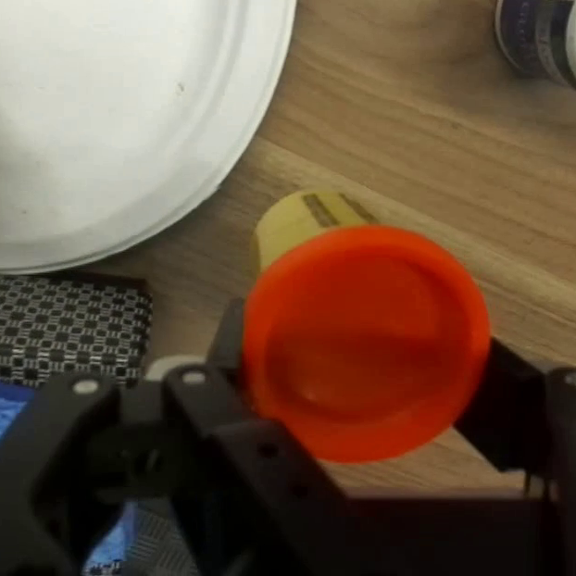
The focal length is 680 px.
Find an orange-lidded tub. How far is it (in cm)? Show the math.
Pixel: (366, 339)
Endpoints: (244, 344), (490, 344)
Apparent size = 490 - 244 = 246 px
True size ~ 5.0 cm
Depth = focal length * true size / apparent size = 680 * 5.0 / 246 = 13.8 cm
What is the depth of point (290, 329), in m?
0.14
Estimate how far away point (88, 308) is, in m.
0.25
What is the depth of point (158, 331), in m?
0.30
